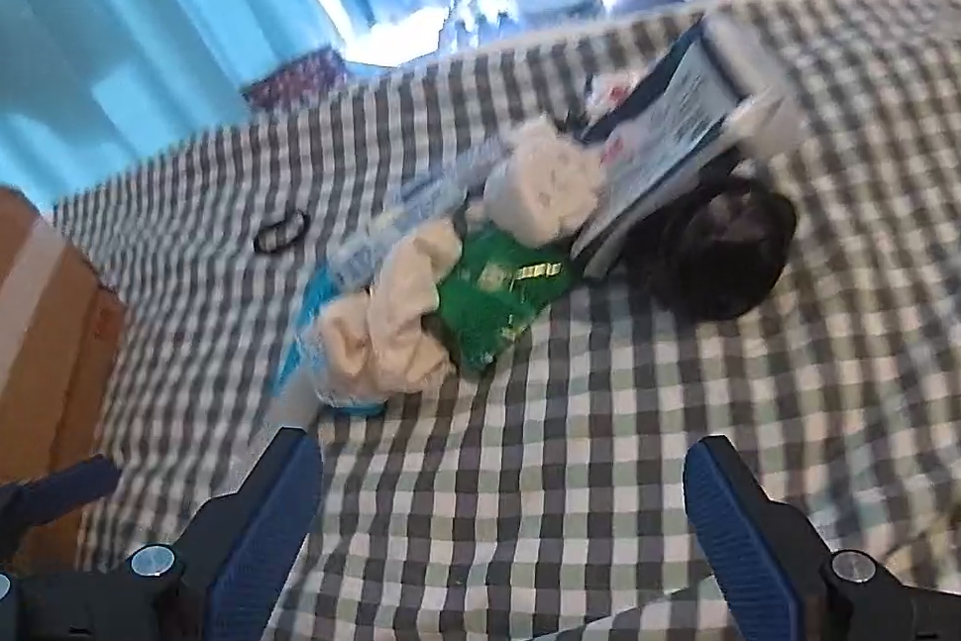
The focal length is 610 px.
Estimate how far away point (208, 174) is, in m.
0.442
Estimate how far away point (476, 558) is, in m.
0.213
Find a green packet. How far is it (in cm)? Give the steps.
Pixel: (505, 297)
Endpoints: (442, 336), (533, 247)
Apparent size = sqrt((533 - 442)^2 + (336 - 247)^2) = 127 px
Actual size: about 5.9 cm
Depth = focal length * actual size / apparent size = 610 * 5.9 / 127 = 28.3 cm
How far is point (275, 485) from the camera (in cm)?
9.1
